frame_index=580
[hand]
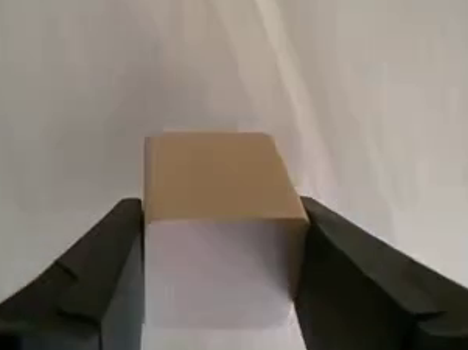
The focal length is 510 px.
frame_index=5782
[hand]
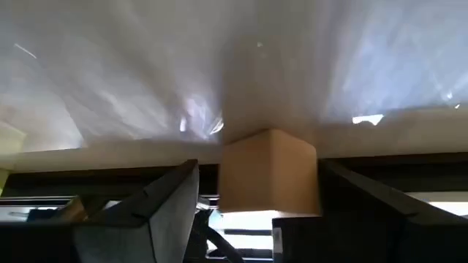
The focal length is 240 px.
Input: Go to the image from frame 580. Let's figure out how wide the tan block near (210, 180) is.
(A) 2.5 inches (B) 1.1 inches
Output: B
